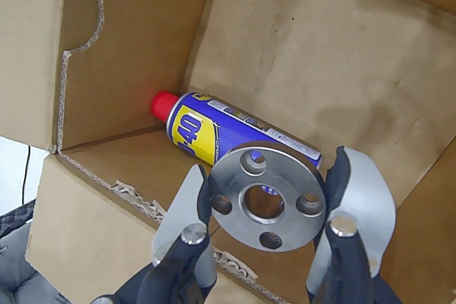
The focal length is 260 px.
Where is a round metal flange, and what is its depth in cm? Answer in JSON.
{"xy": [269, 202], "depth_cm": 13.2}
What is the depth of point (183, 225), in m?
0.094
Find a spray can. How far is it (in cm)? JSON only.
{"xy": [204, 125], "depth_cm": 25.4}
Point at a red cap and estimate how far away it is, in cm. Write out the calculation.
Pixel: (164, 102)
Endpoints: (155, 116), (169, 92)
Span in pixels = √((169 − 155)² + (116 − 92)²) = 28 px
Actual span ≈ 3.1 cm
Distance = focal length × actual span / span in pixels = 260 × 3.1 / 28 = 28.8 cm
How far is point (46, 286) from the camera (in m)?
0.641
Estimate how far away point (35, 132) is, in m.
0.205
